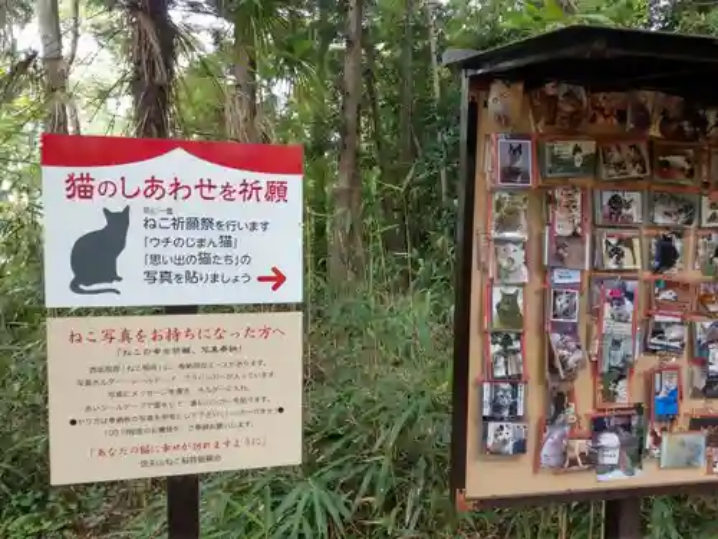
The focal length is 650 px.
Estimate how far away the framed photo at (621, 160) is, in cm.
226.2
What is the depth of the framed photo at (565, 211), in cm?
220.7
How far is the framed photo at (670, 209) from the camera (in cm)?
230.3
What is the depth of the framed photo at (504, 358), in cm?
220.3
